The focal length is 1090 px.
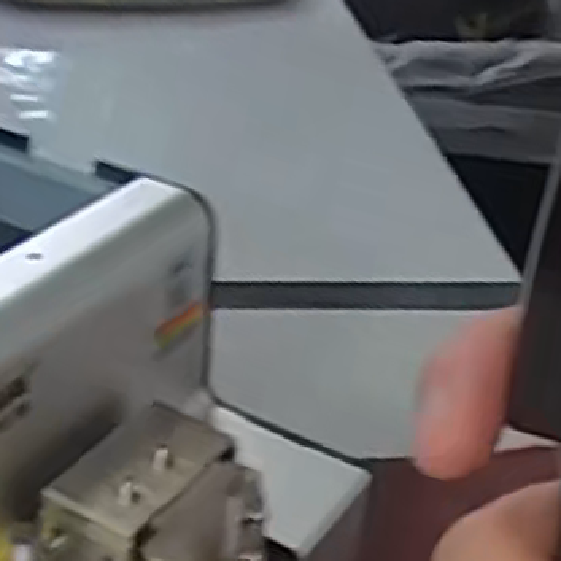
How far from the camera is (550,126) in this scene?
1.213 metres

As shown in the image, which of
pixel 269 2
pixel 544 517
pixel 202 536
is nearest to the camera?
pixel 544 517

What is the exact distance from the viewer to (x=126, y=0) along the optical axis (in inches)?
34.57

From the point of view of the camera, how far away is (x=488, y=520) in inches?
6.82

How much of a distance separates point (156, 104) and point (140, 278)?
0.681 meters

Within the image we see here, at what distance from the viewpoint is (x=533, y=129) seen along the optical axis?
3.992 feet

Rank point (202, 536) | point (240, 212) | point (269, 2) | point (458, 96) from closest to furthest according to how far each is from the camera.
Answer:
1. point (202, 536)
2. point (269, 2)
3. point (240, 212)
4. point (458, 96)

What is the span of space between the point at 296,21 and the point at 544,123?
41.4cm

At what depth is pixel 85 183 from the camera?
0.306 metres

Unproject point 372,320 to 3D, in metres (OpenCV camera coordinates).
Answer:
(0.044, 0.019, 0.521)

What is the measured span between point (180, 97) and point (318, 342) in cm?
48.1

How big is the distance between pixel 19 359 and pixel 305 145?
0.733 m

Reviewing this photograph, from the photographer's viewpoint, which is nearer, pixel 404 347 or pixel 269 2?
pixel 404 347

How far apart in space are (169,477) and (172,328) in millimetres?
45

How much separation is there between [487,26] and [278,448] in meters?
1.384

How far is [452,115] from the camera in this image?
1.199 metres

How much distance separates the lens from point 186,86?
92.4 centimetres

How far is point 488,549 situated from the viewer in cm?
16.9

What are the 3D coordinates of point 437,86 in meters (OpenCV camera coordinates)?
(0.167, -0.207, 1.179)

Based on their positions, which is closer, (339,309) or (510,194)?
(339,309)

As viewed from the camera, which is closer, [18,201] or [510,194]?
[18,201]

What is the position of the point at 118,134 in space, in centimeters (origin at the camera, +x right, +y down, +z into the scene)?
(-14.3, -12.9, 95.5)

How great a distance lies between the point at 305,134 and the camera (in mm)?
942
